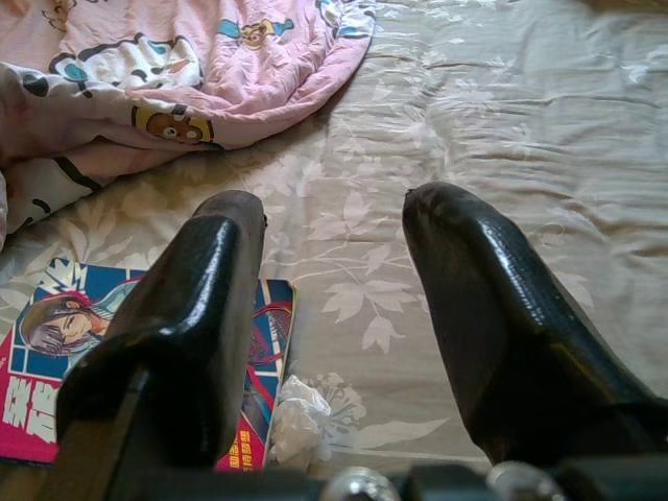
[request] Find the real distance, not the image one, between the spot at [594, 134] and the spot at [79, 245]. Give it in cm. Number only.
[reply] 55.9
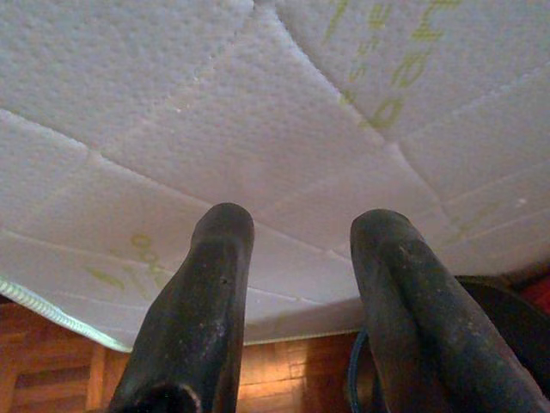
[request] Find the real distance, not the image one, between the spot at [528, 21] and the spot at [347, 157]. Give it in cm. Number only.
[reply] 9.5
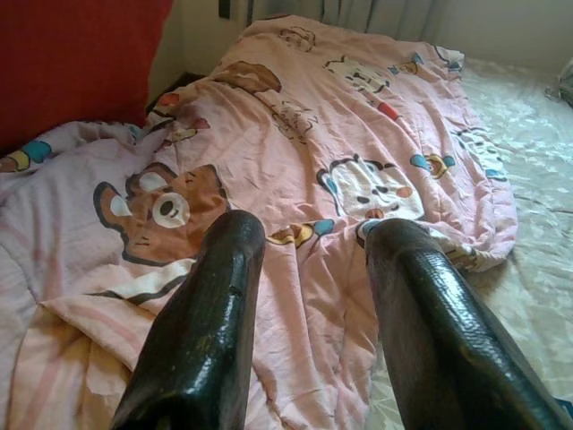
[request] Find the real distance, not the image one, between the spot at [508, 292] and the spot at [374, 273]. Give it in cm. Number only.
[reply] 53.1
